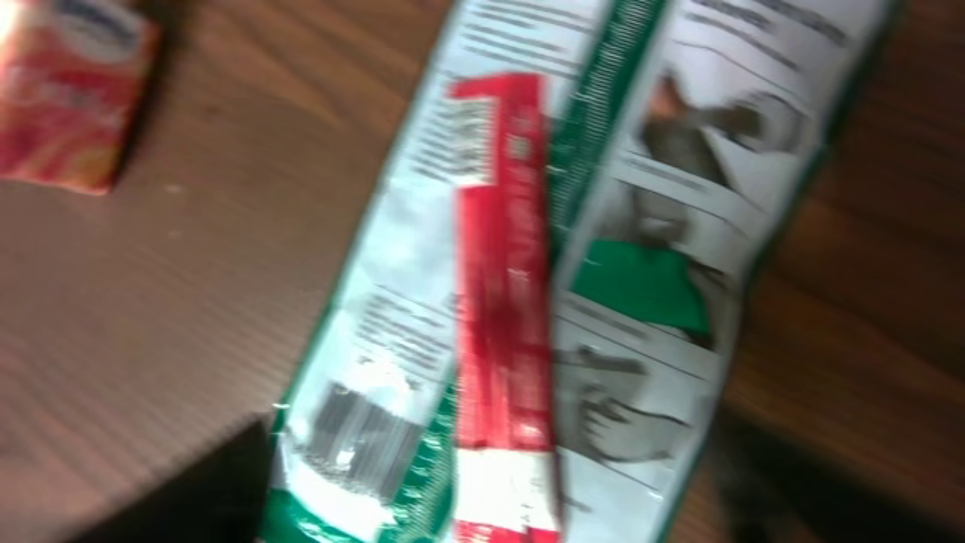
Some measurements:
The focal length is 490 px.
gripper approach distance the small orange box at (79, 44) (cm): 11.2
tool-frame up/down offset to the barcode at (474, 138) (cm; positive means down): -4.4
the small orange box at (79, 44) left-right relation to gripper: left
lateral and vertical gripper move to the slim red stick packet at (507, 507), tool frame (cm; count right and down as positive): (0.9, 6.3)
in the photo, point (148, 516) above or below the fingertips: below
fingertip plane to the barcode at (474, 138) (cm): 9.1
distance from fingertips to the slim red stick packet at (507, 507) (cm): 7.5
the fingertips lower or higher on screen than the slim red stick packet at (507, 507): higher
